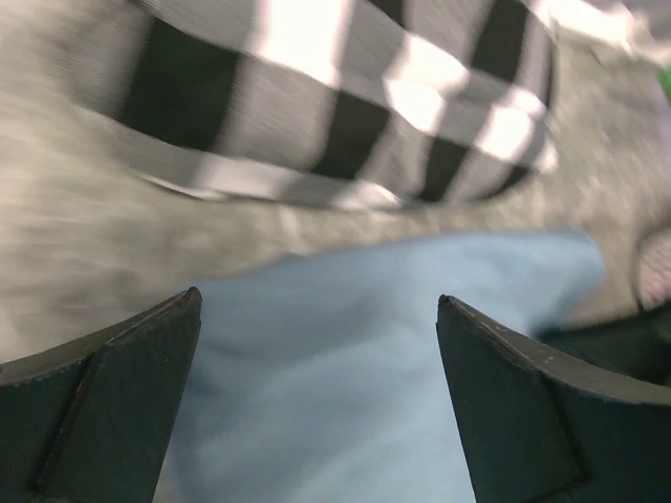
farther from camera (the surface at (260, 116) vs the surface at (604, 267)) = The surface at (604, 267).
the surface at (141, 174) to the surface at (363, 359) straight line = 14.9 centimeters.
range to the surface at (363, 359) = 23.3 centimeters.
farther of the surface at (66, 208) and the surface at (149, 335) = The surface at (66, 208).
